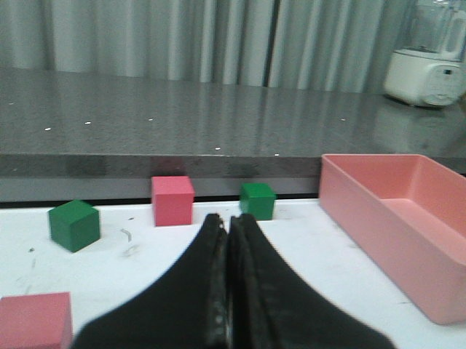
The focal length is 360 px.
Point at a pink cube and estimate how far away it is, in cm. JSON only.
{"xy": [172, 192], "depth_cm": 55.1}
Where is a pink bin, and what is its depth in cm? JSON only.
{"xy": [398, 203], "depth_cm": 73.6}
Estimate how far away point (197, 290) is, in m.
0.072
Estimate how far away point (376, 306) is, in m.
0.463
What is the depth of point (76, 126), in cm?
66.4
